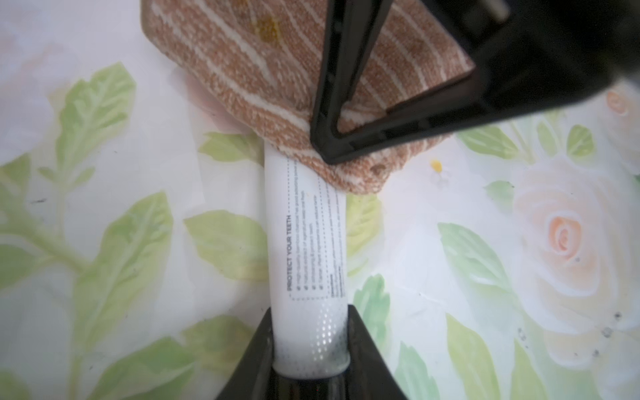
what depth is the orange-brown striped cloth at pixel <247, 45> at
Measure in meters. 0.091 meters
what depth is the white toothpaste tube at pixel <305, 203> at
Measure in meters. 0.094 meters
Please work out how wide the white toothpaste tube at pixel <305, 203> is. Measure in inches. 1.2 inches
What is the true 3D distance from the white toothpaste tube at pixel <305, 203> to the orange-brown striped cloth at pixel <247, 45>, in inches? 2.5 inches
